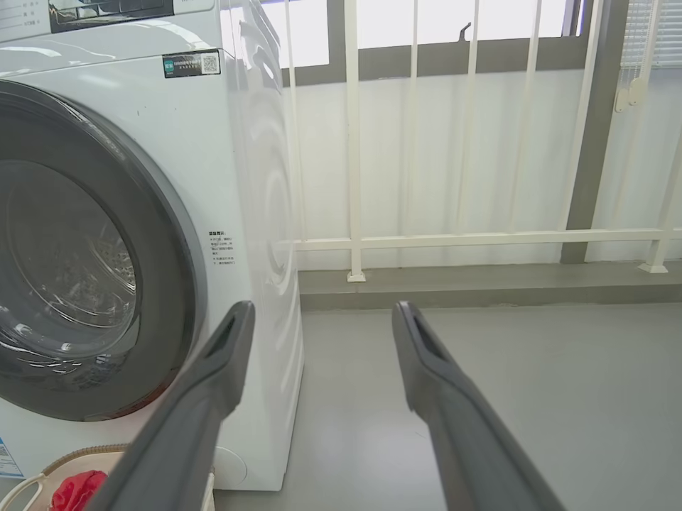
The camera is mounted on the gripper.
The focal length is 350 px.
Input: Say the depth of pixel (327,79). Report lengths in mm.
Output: 1127 millimeters
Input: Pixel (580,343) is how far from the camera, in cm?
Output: 99.4 centimeters
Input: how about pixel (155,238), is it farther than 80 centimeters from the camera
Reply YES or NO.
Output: NO
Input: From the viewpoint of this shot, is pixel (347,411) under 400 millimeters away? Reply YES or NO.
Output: NO
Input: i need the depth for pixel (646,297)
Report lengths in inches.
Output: 47.8 inches
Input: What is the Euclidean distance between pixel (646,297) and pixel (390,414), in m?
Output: 1.034 meters
